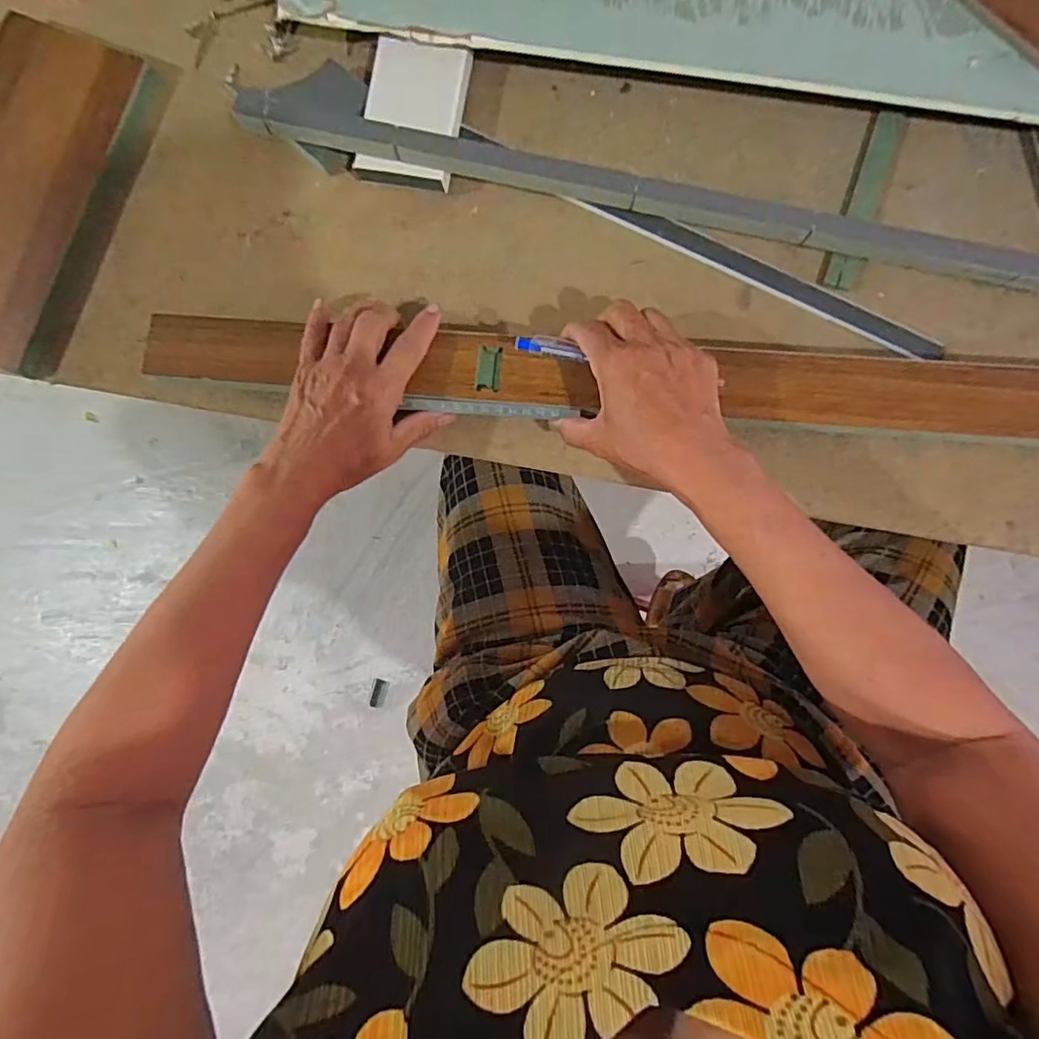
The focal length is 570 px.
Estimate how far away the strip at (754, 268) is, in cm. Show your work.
Edge pixels: (586, 200), (935, 360)
Actual size ≈ 28.5 cm
Size in pixels = √((935 − 586)² + (360 − 200)²) = 384 px
Distance from the camera = focal length × actual size / size in pixels = 570 × 28.5 / 384 = 42.3 cm
